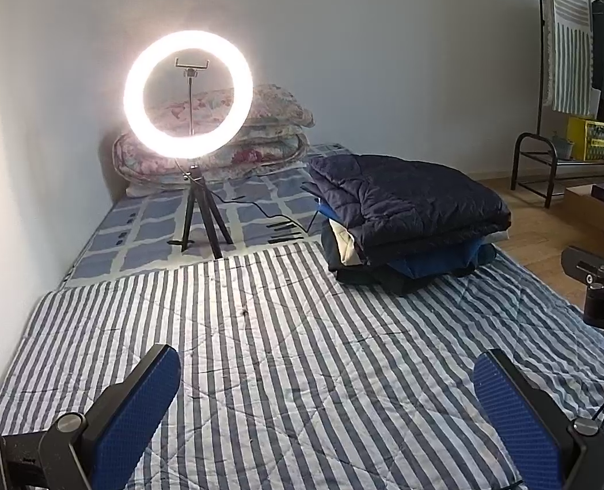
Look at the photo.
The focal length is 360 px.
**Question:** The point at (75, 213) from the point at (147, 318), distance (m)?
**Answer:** 0.507 m or so.

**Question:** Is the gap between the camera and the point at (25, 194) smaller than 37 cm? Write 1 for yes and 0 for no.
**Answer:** 0

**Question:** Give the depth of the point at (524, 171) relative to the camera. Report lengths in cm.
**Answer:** 207.4 cm, roughly.

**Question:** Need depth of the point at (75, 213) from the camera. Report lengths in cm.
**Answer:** Roughly 81.7 cm from the viewpoint.

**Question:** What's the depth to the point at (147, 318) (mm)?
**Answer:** 521 mm or so.

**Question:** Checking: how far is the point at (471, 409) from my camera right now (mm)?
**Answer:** Estimated at 331 mm.

